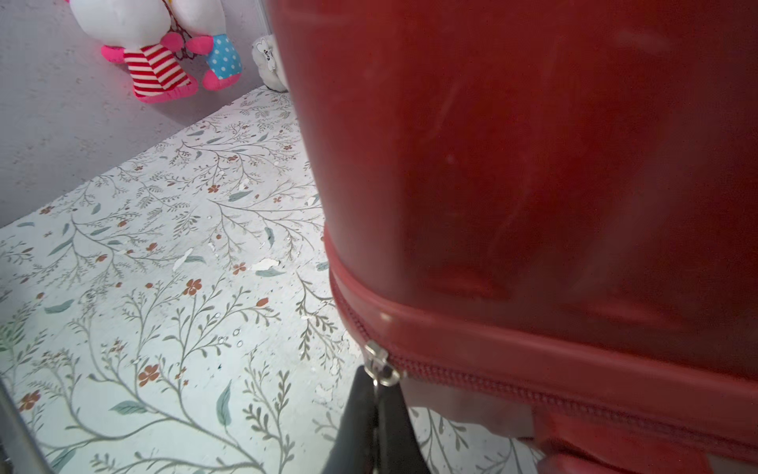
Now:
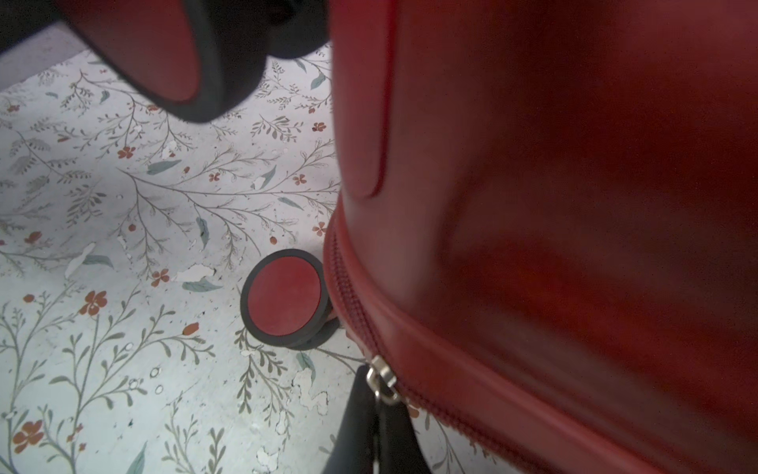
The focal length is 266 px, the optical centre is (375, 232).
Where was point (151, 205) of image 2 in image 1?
[231, 221]
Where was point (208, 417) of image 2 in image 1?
[276, 363]
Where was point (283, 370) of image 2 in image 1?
[334, 329]
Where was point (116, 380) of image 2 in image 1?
[209, 338]
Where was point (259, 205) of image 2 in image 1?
[311, 216]
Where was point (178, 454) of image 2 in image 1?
[254, 389]
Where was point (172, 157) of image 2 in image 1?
[246, 189]
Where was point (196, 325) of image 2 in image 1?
[266, 299]
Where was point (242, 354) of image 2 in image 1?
[302, 319]
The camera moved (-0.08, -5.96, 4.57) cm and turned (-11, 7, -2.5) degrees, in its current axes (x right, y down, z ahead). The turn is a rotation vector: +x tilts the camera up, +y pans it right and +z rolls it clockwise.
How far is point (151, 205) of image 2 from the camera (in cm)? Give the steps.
Match in image 1: (231, 221)
Lens distortion: small
Corrected for the turn = (231, 221) rotated by (11, -7, 2.5) degrees = (182, 158)
Disparity in y = 158 - 205 = -47 px
Pixels from centre = 158 - 232 = -74 px
Depth = (focal length · move down - pixels from centre · move ahead) / disparity = (266 · (-5.96) - (-74) · 4.57) / (-47) = (-1585.36 - (-338.18)) / (-47) = -1247.18 / (-47) = 26.5 cm
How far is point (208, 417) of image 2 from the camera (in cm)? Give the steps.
Match in image 1: (276, 363)
Lens distortion: small, but non-square pixels can throw off triangulation
Estimated depth ≈ 17.2 cm
